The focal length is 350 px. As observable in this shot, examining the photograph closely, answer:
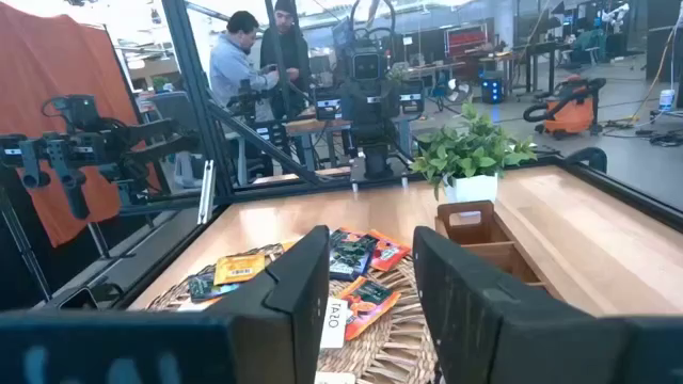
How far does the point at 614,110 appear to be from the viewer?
344.0 cm

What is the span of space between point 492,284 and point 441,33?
429.1cm

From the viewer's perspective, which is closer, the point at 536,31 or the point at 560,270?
the point at 560,270

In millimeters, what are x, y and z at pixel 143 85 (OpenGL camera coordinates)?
(-2077, 1109, -3615)

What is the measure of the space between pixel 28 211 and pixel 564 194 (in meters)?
2.884

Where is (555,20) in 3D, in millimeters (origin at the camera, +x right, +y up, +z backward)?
(2339, 1864, -3747)

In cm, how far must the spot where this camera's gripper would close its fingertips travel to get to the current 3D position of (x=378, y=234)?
41.1

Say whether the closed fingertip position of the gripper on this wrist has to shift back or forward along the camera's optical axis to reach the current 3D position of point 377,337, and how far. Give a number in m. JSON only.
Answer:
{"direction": "forward", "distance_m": 0.221}

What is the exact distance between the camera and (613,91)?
11.845ft

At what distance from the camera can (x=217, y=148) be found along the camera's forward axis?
76.4cm

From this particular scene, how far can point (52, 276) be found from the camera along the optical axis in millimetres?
2304

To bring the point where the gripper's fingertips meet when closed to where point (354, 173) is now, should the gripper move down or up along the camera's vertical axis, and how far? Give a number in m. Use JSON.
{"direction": "up", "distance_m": 0.059}

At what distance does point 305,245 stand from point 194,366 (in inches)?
2.16

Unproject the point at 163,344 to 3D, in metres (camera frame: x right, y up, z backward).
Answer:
(-0.018, -0.015, -0.035)

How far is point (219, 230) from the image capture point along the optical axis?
2.184 ft

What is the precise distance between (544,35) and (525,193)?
410.6 centimetres

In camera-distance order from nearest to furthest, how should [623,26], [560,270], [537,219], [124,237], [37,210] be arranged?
[560,270], [537,219], [37,210], [124,237], [623,26]

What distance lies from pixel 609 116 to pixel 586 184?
365.6cm

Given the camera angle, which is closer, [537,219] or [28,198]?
[537,219]

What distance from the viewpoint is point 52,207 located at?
222.3 centimetres

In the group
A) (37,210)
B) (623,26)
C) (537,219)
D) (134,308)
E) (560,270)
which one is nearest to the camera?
(560,270)

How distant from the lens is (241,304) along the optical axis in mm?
61

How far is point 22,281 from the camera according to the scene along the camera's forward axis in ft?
7.097

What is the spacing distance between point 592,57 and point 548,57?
478mm

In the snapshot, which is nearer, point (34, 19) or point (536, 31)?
point (34, 19)

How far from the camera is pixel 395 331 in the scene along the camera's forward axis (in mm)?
335

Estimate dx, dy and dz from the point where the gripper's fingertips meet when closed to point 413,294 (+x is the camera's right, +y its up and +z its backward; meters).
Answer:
(0.069, -0.096, -0.274)
